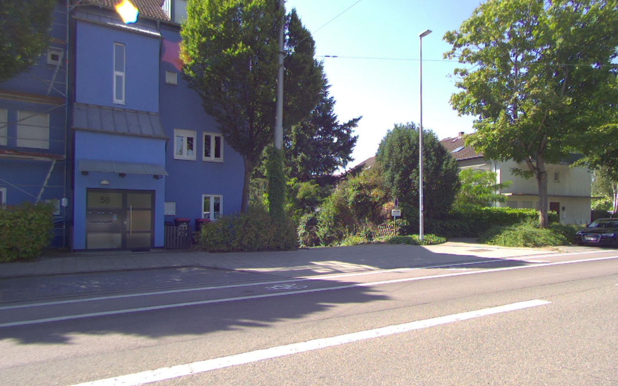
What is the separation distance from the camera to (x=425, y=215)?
2230 cm

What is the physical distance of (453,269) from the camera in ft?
33.9

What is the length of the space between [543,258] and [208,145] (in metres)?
16.3

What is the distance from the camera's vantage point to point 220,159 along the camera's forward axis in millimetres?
17931

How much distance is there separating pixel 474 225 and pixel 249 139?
53.2 ft

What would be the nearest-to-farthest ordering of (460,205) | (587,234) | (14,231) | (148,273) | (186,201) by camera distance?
(148,273) < (14,231) < (186,201) < (587,234) < (460,205)

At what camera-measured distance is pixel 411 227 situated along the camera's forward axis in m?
21.9

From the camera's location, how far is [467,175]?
85.4 ft

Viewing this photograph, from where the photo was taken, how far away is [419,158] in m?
19.7

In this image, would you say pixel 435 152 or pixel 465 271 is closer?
pixel 465 271

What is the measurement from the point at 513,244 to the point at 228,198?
44.4 feet

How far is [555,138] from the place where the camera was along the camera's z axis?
22426 millimetres

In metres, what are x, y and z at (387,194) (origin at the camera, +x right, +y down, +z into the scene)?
(4.68, 0.11, 23.47)

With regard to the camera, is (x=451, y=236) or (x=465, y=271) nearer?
(x=465, y=271)

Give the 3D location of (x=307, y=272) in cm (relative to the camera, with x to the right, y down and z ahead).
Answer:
(-3, 210, 1068)

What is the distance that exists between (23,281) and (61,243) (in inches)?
264

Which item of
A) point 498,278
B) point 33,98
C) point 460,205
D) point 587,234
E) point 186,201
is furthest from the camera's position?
point 460,205

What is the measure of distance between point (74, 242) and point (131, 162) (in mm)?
3132

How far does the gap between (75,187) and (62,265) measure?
600cm

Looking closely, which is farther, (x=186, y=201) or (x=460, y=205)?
(x=460, y=205)

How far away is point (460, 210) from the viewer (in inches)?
968

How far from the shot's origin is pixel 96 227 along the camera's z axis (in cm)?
1307

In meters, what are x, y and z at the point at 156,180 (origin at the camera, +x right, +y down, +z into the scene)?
(-5.51, -0.43, 14.07)
